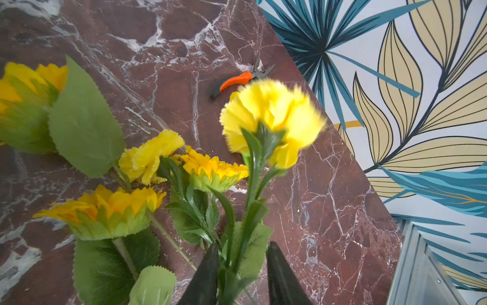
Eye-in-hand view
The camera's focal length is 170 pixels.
Q: Which way should I jog the tool to line it up with the yellow flower at (150, 155), left or right? Reply in plain English.
A: Left, judging by the image.
Q: How far ahead of the fingertips, along the approach axis, is the yellow flower at (150, 155)? Reply in plain English.
A: Roughly 9.0 cm ahead of the tips.
Q: What is the vertical displacement of the yellow flower at (150, 155) from the gripper axis in the tool frame? Reply in plain English.
A: Nudge it 0.7 cm up.
